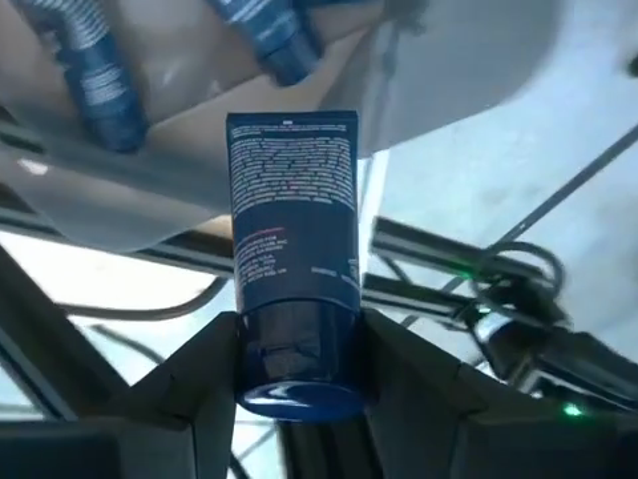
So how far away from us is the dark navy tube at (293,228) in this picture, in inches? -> approximately 4.0 inches
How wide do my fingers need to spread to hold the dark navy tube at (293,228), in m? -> approximately 0.029 metres
